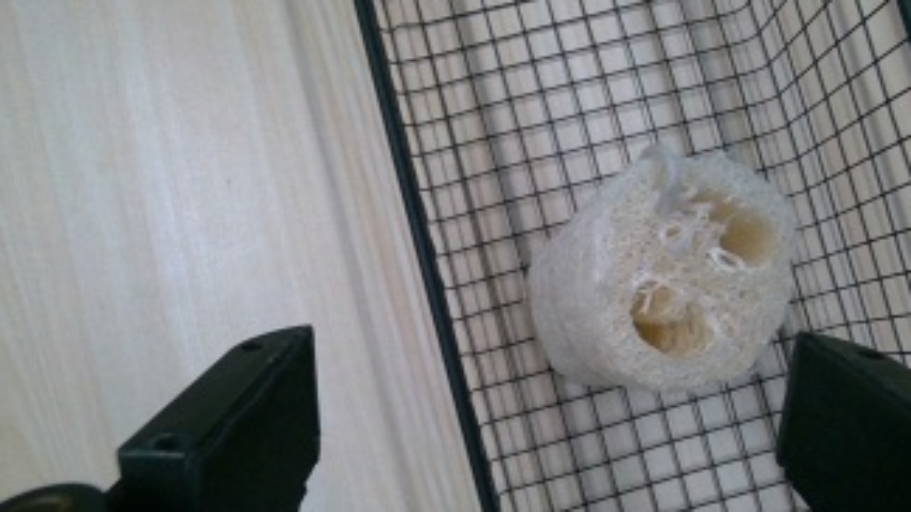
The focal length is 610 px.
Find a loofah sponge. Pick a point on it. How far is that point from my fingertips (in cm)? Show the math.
Where the fingertips would meet: pixel (536, 350), depth ~ 11.2 cm
Loofah sponge: pixel (662, 274), depth ~ 15.4 cm
Forward = object depth - fingertip depth = 15.4 - 11.2 = 4.2 cm
Right of the fingertips ~ 3.5 cm
Down from the fingertips ~ -1.7 cm
Total distance = sqrt(forward**2 + right**2 + down**2) = sqrt(4.2**2 + 3.5**2 + (-1.7)**2) = 5.7 cm
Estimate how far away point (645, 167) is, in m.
0.147
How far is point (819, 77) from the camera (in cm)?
24.2
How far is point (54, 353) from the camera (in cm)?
22.8
